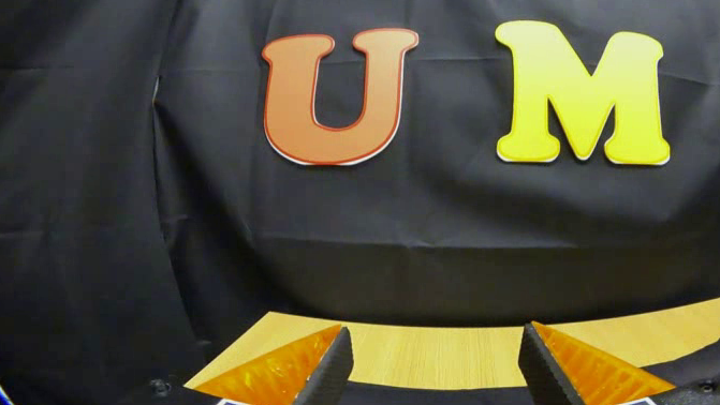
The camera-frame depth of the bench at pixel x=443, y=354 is 47 cm.
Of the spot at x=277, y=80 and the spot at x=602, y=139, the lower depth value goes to the spot at x=602, y=139.
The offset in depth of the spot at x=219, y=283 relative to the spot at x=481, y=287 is 14 cm.
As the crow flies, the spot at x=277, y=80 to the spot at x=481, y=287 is 54 cm.
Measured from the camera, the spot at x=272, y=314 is 62 cm away.
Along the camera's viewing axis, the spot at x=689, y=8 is 34 cm out.
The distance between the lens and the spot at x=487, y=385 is 37 cm.
